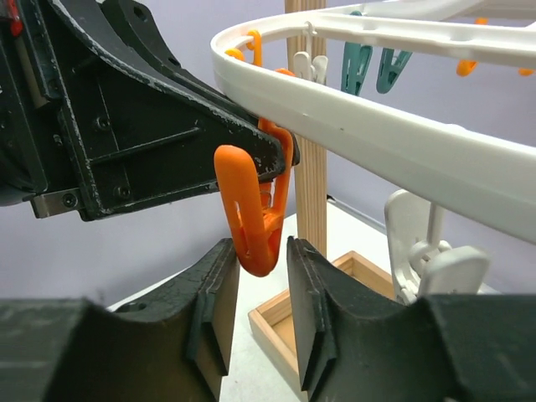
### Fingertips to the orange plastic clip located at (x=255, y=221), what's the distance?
37mm

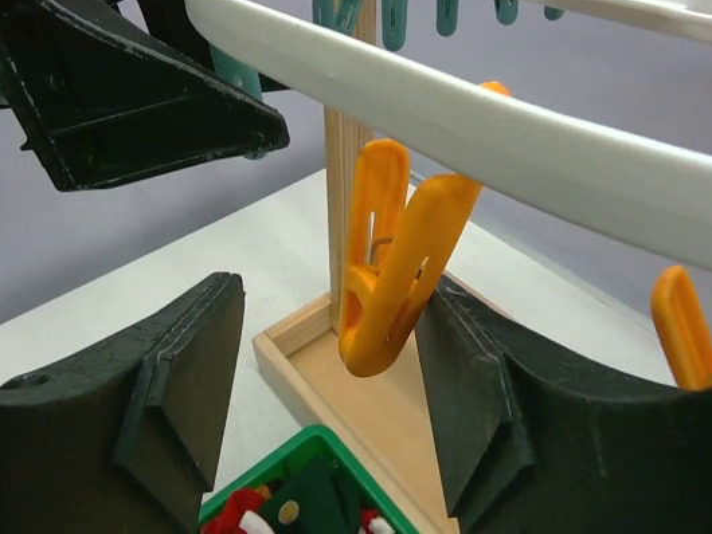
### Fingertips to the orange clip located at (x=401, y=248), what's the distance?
43mm

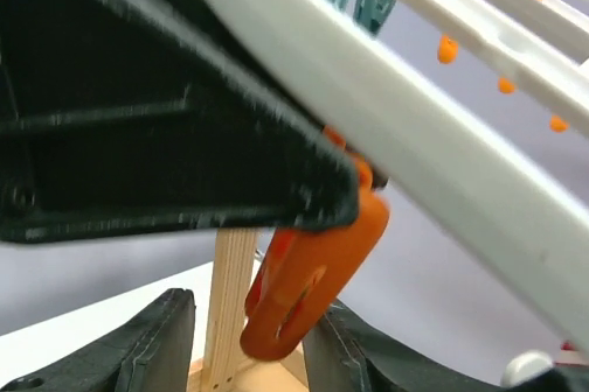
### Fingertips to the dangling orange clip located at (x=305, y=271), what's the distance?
56mm

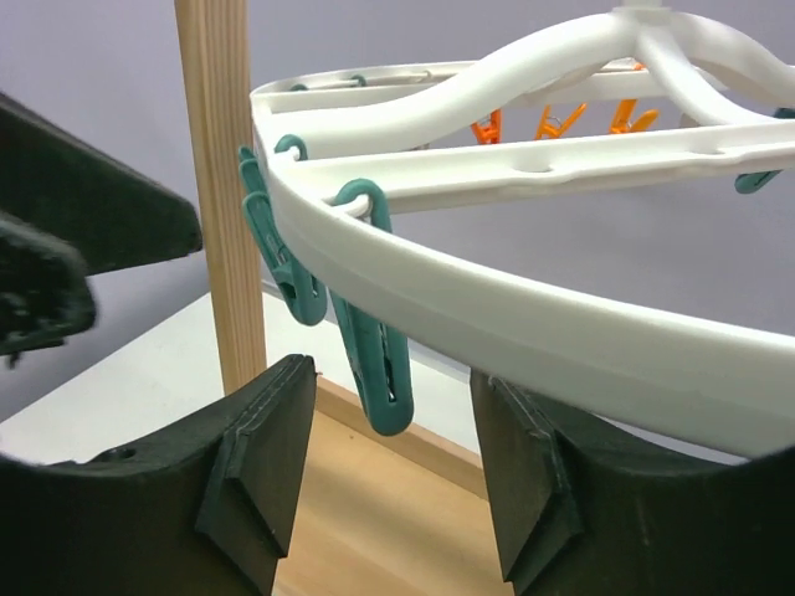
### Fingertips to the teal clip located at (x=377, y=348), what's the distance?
27mm

